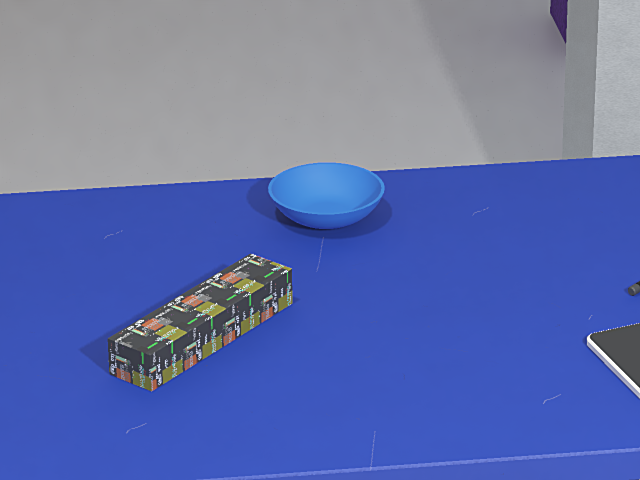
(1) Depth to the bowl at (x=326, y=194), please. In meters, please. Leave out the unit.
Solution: 2.55
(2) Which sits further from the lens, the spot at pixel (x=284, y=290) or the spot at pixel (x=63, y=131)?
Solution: spot at pixel (x=63, y=131)
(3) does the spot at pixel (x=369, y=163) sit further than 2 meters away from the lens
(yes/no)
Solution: Yes.
